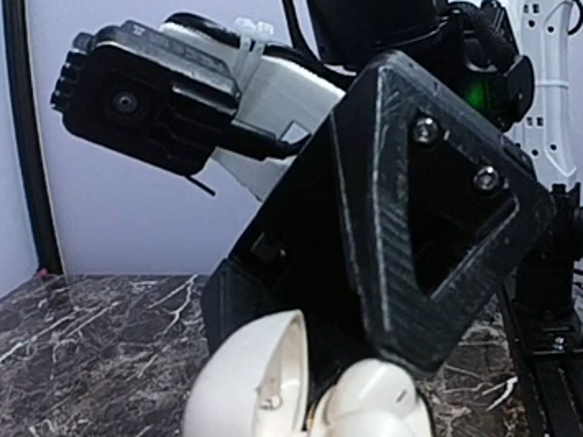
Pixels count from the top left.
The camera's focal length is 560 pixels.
Looking through the camera, the point at (x=140, y=176) is about 87 cm away.
The estimated depth of the point at (x=394, y=291) from the camera is 11 cm.
The point at (x=371, y=301) has a depth from the camera of 11 cm.
The point at (x=263, y=119) appears at a camera distance of 19 cm.
The camera sees the point at (x=0, y=255) at a depth of 84 cm.
The 3D distance between the point at (x=140, y=176) and the point at (x=263, y=119) comes to 72 cm.
